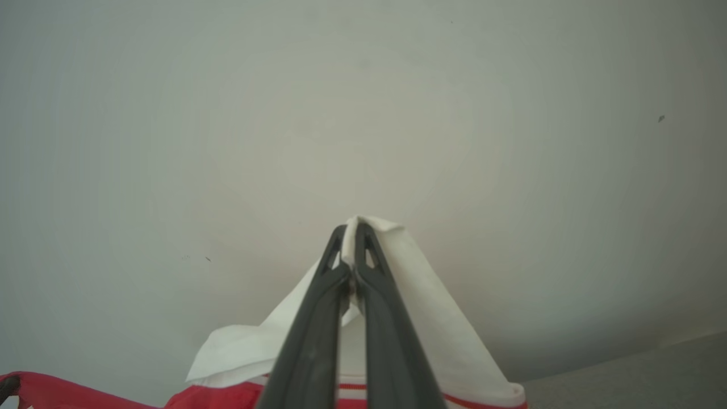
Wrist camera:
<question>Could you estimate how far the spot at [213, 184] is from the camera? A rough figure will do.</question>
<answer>Maybe 12 inches.</answer>
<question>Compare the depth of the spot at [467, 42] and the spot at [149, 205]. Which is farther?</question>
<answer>That would be the spot at [149, 205].</answer>
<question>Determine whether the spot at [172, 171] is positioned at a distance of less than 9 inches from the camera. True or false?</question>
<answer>false</answer>
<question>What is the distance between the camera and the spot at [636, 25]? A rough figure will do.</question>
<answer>Its depth is about 10 inches.</answer>
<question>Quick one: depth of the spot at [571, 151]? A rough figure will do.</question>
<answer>Looks like 12 inches.</answer>
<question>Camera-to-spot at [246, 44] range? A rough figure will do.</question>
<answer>Close to 10 inches.</answer>
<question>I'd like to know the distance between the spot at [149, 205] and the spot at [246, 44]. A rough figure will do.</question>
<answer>Around 8 inches, point to point.</answer>
